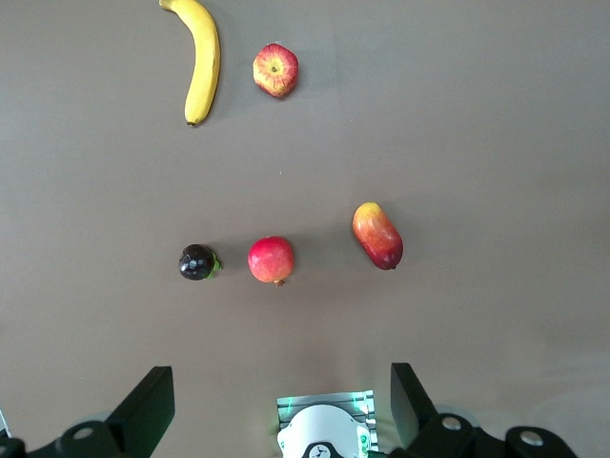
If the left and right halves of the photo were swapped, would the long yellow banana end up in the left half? no
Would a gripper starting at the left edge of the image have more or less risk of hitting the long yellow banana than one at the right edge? more
